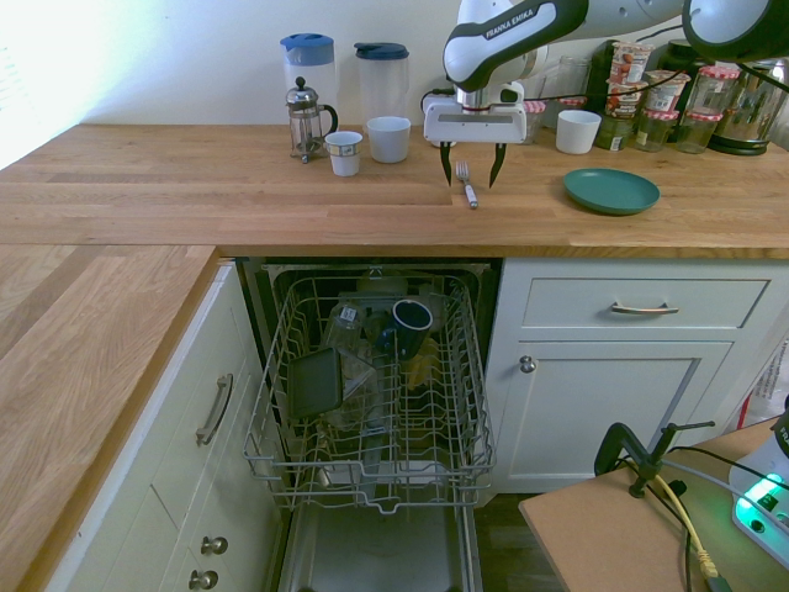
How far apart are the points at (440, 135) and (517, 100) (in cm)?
15.7
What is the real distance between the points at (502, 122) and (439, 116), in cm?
12.1
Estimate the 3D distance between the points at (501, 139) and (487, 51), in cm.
25.6
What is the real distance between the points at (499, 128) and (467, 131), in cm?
6.1
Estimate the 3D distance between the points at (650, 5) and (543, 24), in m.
0.13
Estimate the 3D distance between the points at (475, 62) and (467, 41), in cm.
3.2
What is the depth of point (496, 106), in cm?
91.1
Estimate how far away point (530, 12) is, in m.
0.65
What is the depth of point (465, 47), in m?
0.74
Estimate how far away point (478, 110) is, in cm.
91.8
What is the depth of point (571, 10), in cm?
61.0
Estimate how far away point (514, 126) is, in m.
0.94
